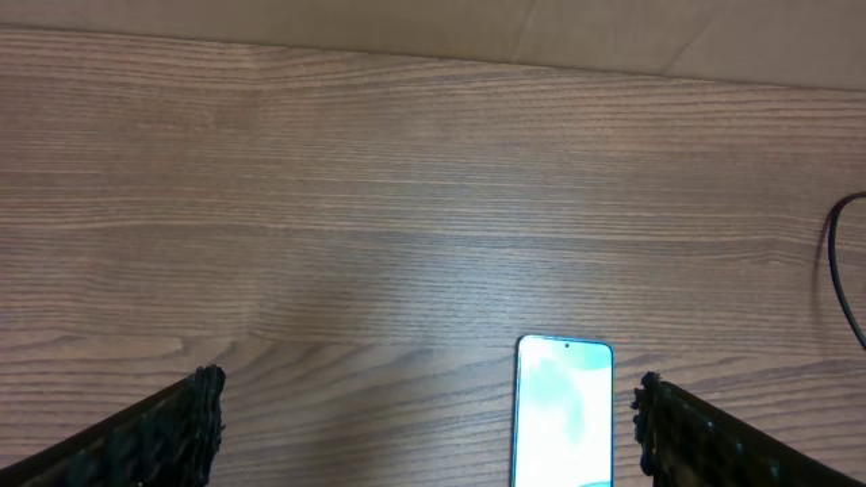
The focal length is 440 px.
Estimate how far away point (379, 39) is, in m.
0.38
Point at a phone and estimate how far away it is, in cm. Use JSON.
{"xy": [563, 397], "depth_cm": 33.4}
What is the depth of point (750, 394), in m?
0.35
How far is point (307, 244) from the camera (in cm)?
35.3
